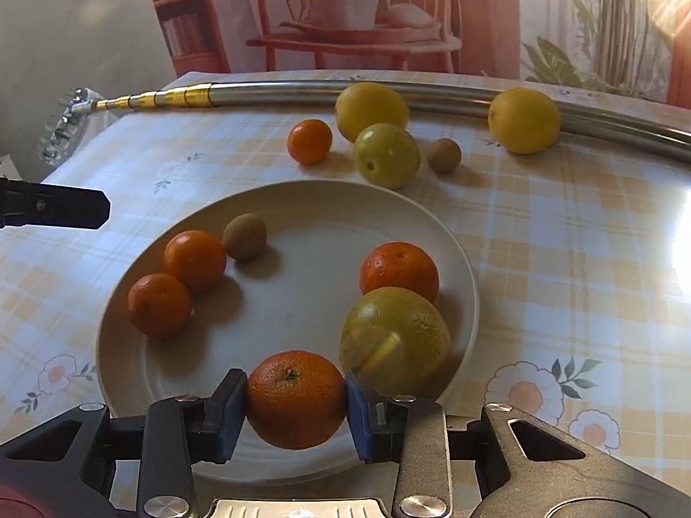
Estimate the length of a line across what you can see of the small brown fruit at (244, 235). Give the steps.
True size ≈ 2.7 cm
Edge pixels: (237, 216), (253, 257)
Size in the image = √((253 - 237)² + (257 - 216)²) = 44 px
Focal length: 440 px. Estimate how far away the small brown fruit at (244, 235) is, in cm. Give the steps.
Distance = focal length · true size / size in the image = 440 · 2.7 / 44 = 27.0 cm
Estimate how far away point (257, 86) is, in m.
0.454
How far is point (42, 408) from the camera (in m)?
0.224
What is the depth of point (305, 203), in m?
0.285
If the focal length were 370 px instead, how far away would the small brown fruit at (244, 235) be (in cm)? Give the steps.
Distance = focal length · true size / size in the image = 370 · 2.7 / 44 = 22.7 cm
